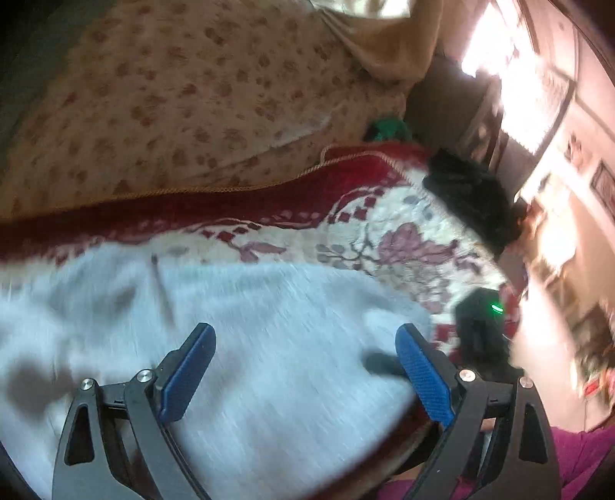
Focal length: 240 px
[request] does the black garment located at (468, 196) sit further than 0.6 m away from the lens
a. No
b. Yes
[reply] a.
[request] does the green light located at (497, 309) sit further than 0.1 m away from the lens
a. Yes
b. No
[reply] a.
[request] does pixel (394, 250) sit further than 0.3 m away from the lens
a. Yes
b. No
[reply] a.
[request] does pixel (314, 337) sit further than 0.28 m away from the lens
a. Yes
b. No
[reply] b.
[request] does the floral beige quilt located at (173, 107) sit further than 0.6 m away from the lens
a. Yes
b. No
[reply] b.
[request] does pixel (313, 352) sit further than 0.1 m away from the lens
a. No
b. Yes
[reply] b.
